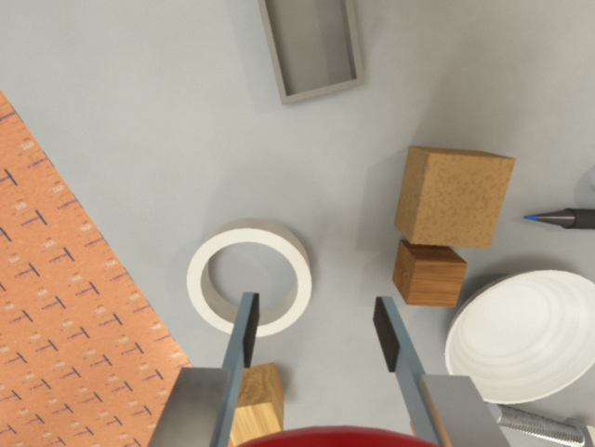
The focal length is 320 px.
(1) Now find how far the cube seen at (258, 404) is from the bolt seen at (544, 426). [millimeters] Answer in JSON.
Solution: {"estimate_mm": 280}
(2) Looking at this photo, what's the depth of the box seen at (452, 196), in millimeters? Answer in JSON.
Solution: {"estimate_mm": 210}
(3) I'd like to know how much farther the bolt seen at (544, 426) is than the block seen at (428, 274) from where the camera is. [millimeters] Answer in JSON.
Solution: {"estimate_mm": 78}
